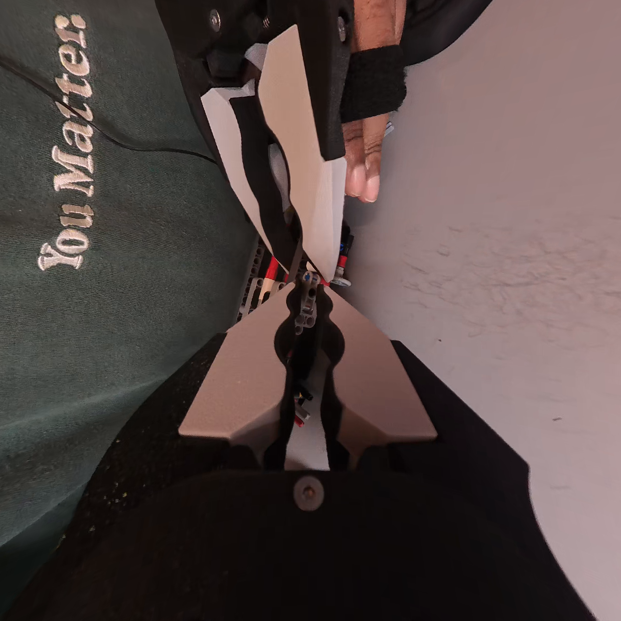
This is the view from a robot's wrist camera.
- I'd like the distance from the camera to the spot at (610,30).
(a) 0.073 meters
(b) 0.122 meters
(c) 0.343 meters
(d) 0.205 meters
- (b) 0.122 meters
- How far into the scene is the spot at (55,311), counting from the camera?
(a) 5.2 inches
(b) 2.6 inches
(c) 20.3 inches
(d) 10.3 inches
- (a) 5.2 inches
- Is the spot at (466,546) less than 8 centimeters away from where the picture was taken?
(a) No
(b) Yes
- (b) Yes
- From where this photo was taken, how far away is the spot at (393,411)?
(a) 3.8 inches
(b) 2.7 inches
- (b) 2.7 inches
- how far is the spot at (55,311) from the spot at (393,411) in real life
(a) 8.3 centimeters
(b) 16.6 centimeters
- (b) 16.6 centimeters
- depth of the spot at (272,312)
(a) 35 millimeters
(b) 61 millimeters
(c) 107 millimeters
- (c) 107 millimeters
